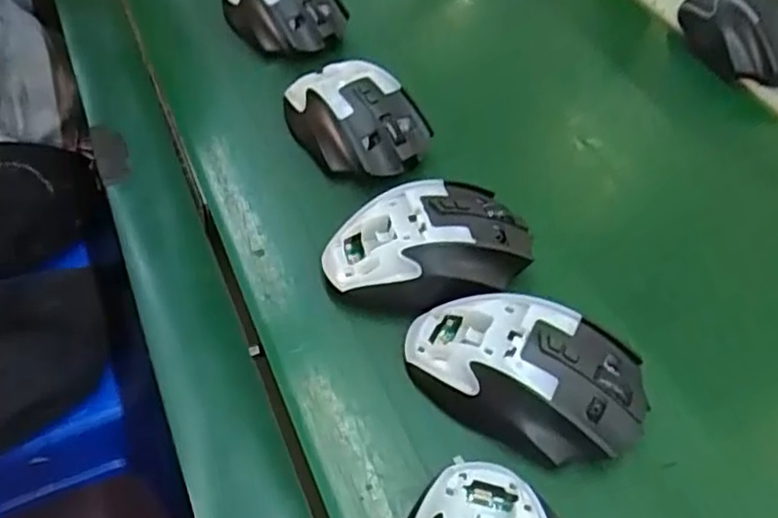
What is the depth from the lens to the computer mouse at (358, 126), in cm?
45.1
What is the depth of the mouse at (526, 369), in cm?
33.3
